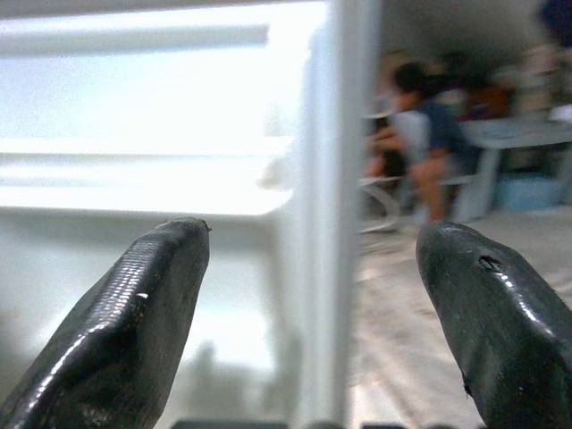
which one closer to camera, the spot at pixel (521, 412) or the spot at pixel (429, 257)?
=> spot at pixel (521, 412)
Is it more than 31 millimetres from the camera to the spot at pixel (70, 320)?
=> yes
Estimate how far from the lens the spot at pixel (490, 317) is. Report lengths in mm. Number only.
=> 68
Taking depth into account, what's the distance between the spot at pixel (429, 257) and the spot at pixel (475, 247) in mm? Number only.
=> 22
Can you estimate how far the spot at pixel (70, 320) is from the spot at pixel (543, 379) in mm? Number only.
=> 77
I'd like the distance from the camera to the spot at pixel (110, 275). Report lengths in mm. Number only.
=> 65
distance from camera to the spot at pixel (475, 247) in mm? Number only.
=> 75
